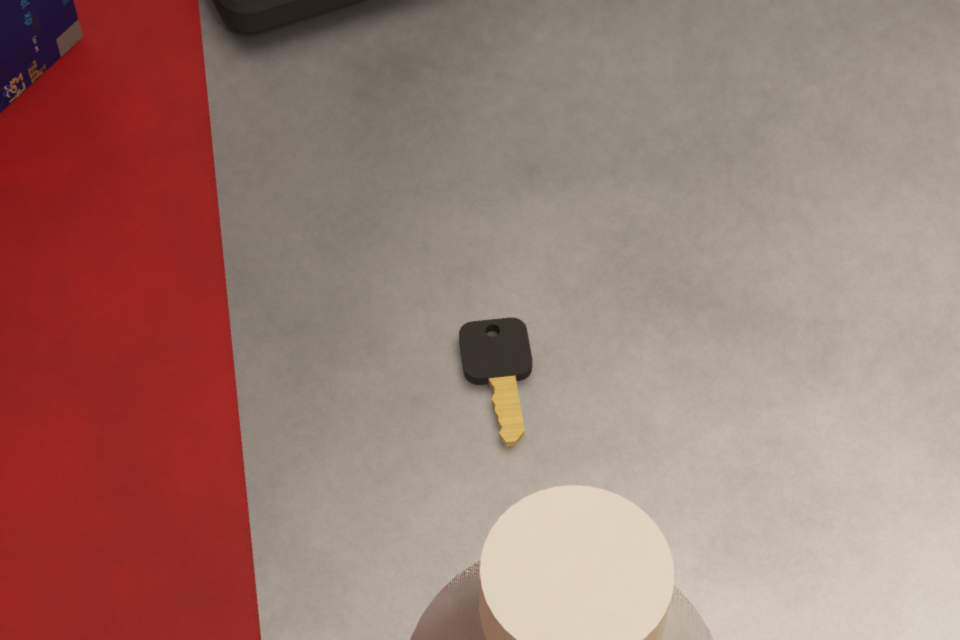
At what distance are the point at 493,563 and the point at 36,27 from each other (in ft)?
0.98

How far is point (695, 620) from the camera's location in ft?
1.01

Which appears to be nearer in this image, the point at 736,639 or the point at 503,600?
the point at 503,600

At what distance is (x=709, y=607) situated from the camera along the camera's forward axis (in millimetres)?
427

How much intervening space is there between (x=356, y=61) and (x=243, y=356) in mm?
110

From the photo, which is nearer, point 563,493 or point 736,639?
point 563,493

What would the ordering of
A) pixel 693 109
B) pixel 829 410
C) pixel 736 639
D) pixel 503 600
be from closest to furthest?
pixel 503 600 < pixel 736 639 < pixel 829 410 < pixel 693 109

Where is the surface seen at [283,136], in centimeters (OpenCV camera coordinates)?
(-5.7, -5.3, 51.1)

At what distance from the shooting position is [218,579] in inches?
16.95

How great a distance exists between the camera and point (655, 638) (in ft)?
0.89

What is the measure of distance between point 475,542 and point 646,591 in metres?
0.17

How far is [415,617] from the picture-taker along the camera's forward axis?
42.4cm

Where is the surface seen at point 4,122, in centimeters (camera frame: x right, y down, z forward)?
(-13.9, -5.8, 51.4)

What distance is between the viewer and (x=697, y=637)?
0.30 meters

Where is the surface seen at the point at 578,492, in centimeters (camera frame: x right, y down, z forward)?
(1.6, 2.7, 28.0)

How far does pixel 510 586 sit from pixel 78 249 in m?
0.25

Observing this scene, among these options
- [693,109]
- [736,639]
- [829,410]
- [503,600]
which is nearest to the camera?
[503,600]

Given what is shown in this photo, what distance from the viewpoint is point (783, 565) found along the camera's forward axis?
0.43m

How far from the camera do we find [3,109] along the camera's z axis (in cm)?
51.6

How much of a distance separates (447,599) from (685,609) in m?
0.04

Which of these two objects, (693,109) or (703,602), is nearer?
(703,602)

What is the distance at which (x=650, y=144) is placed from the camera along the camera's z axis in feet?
1.68

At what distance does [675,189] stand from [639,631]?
25.2 centimetres
